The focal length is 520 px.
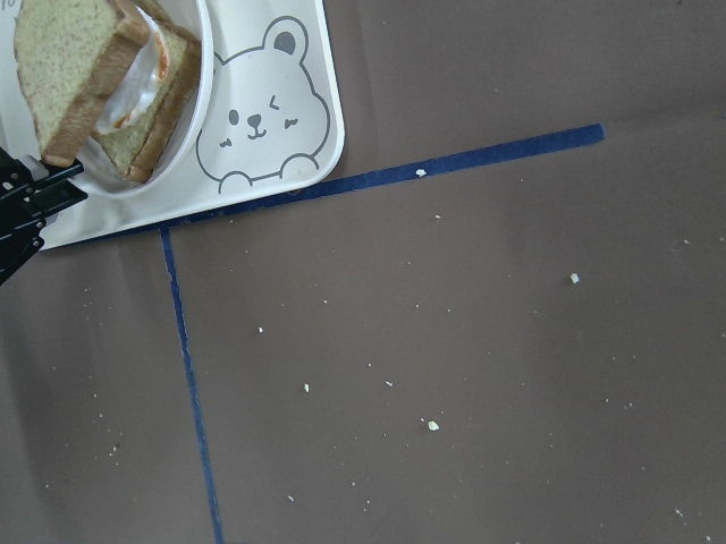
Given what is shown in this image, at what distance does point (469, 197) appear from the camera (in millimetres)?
304

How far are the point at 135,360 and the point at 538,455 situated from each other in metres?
0.339

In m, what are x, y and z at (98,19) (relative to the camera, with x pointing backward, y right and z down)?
(-0.317, -0.161, -0.152)

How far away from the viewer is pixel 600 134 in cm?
26.8

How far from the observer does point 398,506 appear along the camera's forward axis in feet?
1.166

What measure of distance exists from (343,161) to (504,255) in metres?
0.118

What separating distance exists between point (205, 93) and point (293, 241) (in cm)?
12.5

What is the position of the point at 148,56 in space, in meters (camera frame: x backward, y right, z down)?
(-0.346, -0.143, -0.142)

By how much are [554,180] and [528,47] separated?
7.2 centimetres

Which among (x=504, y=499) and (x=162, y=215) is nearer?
(x=504, y=499)

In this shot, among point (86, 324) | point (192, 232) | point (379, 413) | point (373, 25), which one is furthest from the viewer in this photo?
point (86, 324)

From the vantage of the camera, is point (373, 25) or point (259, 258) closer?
point (373, 25)

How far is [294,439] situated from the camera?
389 millimetres

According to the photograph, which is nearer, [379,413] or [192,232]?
[379,413]

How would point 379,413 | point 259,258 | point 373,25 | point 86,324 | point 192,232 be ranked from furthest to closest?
point 86,324, point 192,232, point 259,258, point 379,413, point 373,25

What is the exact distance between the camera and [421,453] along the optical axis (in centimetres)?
34.2

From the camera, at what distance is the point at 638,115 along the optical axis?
25.9 cm

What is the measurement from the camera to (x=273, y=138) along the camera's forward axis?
359mm

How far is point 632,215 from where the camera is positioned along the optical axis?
267 millimetres

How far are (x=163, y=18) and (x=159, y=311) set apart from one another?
22.5 cm

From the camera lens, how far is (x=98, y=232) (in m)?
0.444

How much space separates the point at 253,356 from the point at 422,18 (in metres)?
0.258

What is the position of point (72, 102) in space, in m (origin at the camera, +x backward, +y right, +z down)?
(-0.337, -0.188, -0.108)
